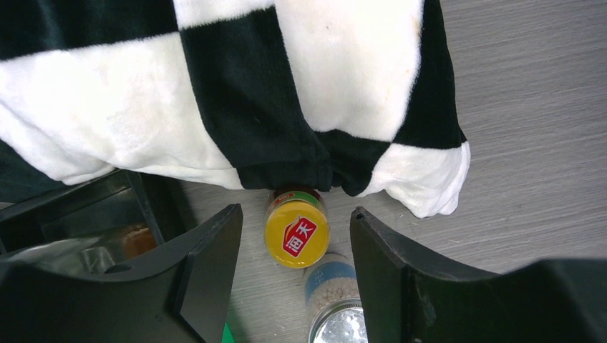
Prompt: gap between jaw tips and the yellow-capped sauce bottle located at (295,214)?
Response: The yellow-capped sauce bottle located at (295,214) is 0.2 centimeters away.

